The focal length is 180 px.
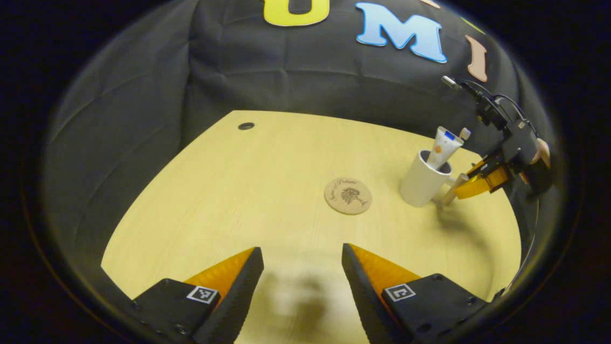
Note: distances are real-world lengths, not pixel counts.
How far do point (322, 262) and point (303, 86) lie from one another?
0.699 metres

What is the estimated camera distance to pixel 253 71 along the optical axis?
602mm

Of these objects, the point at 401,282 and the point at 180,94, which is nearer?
the point at 401,282

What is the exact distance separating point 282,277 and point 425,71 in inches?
35.36

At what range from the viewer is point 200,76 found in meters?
0.603

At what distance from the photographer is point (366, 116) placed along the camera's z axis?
0.686 meters

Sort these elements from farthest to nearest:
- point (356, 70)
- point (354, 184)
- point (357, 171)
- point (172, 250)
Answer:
point (356, 70), point (357, 171), point (354, 184), point (172, 250)

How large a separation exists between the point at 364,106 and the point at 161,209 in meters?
0.802

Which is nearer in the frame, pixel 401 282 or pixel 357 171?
pixel 401 282

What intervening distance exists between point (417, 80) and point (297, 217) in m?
0.762

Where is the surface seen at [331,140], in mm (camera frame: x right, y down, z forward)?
(77, -103, 486)

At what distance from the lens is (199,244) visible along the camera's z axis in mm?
222

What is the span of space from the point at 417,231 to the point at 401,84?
64.8 centimetres

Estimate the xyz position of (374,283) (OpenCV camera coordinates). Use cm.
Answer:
(4.4, 7.9, 7.9)

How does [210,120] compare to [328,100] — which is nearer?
[328,100]

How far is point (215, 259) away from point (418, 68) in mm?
938

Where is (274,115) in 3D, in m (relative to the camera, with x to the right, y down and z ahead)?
(-0.118, -0.245, 0.612)

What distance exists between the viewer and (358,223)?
28.0cm

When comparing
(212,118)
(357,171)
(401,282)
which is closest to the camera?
(401,282)

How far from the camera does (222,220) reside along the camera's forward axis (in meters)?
0.265

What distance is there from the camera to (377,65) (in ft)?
1.707

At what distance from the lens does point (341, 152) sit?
442mm

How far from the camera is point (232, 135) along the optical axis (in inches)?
19.18
